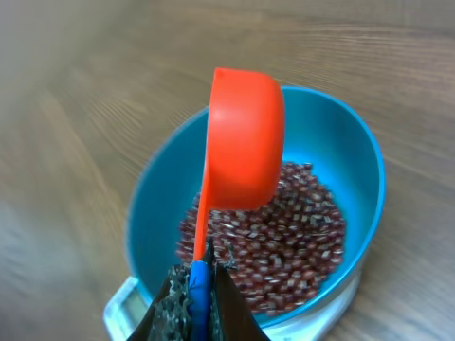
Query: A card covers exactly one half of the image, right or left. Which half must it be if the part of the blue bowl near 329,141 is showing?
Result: left
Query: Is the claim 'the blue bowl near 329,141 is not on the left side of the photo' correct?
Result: yes
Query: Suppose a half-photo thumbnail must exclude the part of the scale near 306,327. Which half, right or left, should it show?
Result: left
